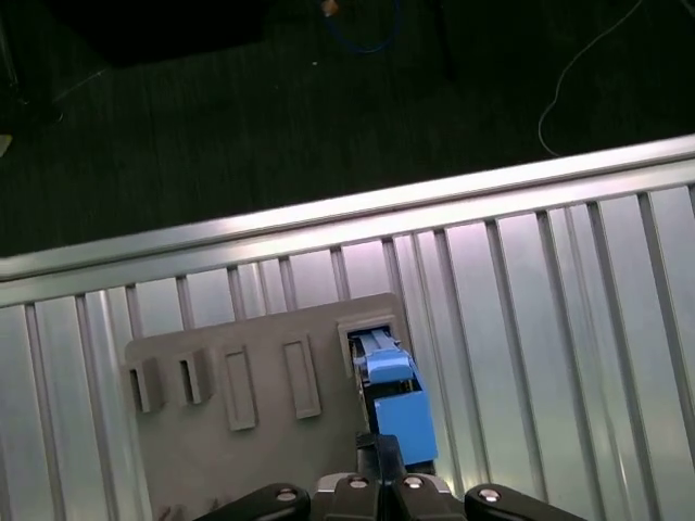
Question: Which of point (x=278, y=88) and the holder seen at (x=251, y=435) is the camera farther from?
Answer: point (x=278, y=88)

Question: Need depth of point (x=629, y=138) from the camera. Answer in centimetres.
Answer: 109.8 centimetres

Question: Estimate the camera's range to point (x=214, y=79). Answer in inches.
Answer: 43.7 inches

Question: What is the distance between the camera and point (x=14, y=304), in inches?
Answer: 12.7 inches

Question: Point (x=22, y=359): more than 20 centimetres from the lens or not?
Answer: yes

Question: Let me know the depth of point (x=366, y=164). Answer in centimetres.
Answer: 109.3 centimetres

